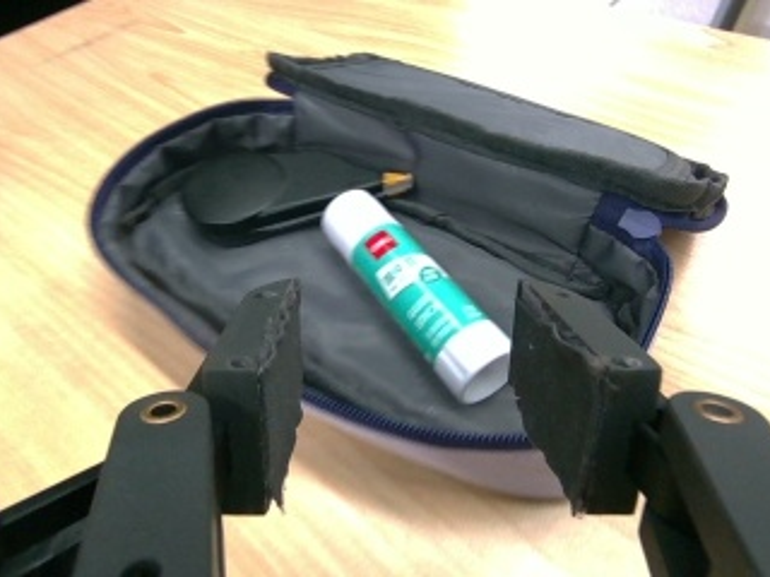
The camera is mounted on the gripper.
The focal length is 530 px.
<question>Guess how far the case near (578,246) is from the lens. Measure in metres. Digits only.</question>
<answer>0.202</answer>
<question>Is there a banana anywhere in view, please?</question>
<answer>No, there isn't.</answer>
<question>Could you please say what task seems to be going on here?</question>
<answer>The gripper seems to be picking up a glue stick from, or placing it into, an open pencil case.</answer>
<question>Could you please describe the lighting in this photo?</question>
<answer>Bright, with the table overexposed towards the top right.</answer>
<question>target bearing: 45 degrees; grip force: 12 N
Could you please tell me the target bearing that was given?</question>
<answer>45 degrees</answer>
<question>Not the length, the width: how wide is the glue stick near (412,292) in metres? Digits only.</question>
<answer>0.025</answer>
